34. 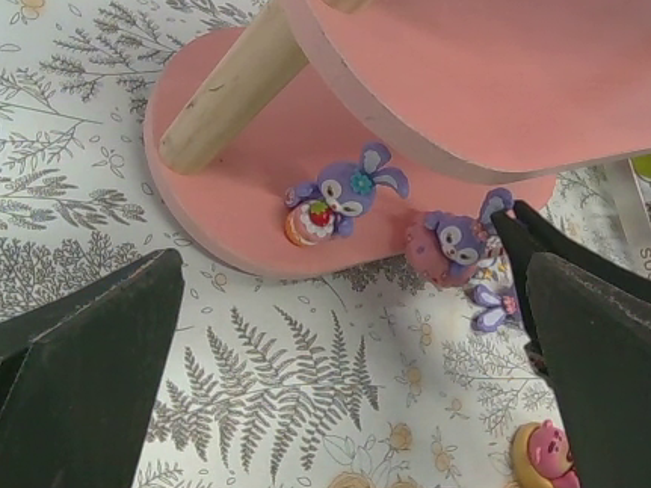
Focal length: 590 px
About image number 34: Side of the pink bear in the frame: right.
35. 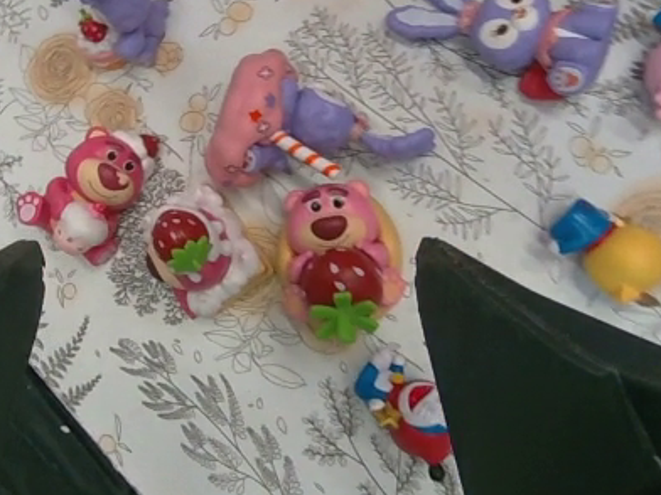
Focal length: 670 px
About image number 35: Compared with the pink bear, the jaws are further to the right in the image.
